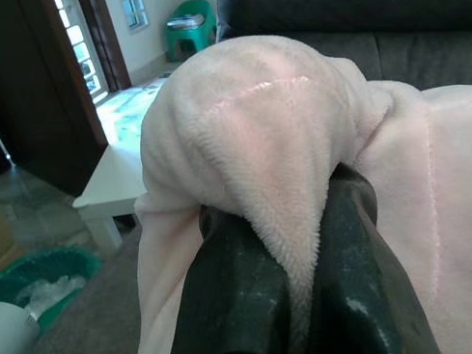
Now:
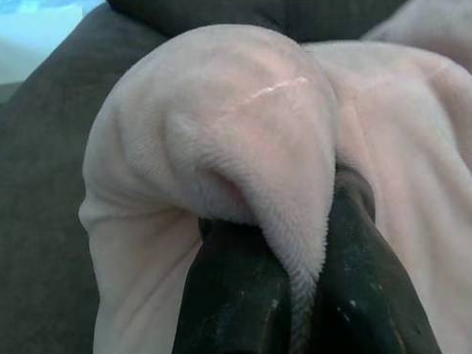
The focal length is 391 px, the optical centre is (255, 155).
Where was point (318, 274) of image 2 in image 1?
on the gripper
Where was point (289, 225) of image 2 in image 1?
moved
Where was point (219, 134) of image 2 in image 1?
moved
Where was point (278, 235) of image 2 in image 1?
moved
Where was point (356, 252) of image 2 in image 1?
on the gripper
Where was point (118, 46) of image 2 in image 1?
hidden
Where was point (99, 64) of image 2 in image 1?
hidden
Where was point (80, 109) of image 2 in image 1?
hidden
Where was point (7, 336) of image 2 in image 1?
out of view
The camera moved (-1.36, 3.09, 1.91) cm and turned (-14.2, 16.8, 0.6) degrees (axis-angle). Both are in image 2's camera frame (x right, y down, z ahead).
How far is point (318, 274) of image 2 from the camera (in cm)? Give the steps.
In image 1: it moves with the camera, so can't triangulate
Depth by eye ≈ 5.8 cm
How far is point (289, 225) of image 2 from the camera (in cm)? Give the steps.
In image 1: it moved, so can't triangulate
Depth by eye ≈ 5.8 cm
